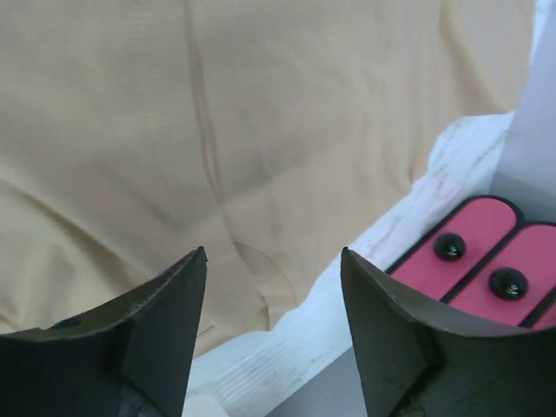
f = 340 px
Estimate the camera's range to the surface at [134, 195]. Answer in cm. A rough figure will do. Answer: 16 centimetres
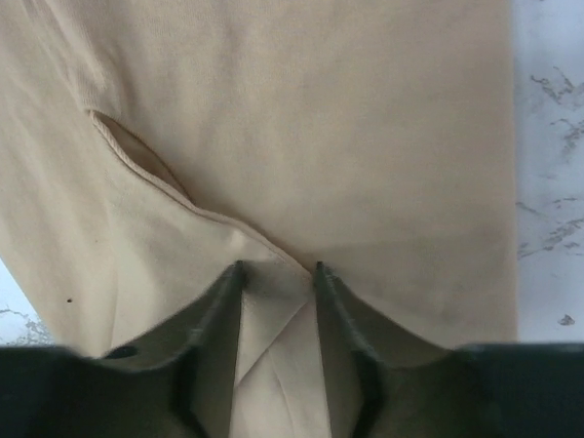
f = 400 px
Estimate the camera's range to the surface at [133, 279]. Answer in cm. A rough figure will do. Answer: 17 centimetres
